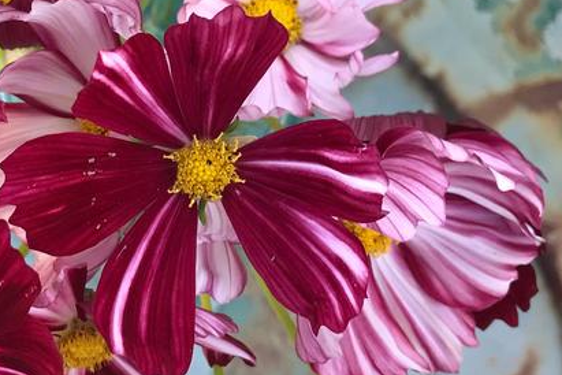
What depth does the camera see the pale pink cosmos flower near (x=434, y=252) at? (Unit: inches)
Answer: About 15 inches.
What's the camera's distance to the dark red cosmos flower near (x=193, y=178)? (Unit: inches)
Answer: About 14 inches.
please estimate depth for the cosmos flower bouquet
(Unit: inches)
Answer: About 14 inches.
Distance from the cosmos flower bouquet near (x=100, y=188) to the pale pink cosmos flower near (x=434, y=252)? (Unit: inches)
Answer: About 3 inches.
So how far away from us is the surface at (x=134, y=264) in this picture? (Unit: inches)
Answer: About 14 inches.
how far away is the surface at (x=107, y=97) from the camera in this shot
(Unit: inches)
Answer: About 13 inches.
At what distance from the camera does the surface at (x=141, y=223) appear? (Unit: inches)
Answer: About 14 inches.
